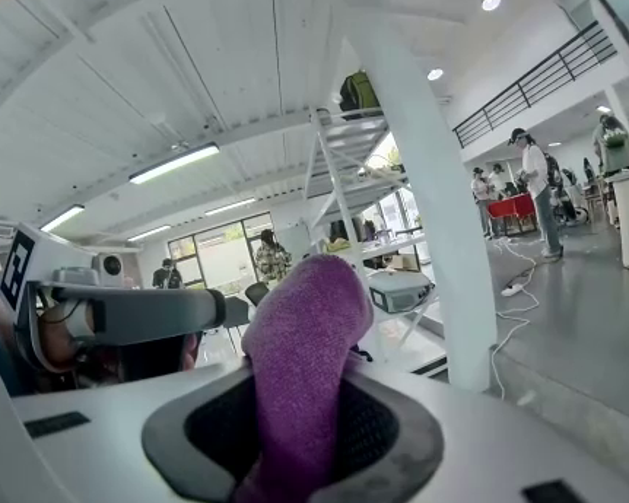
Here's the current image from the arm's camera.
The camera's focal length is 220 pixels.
sensor-to-surface at (467, 117) distance	537 centimeters
the cloth at (298, 362) camera distance	8 centimeters
more remote of the surface at (203, 107) and the surface at (461, 197)	the surface at (203, 107)
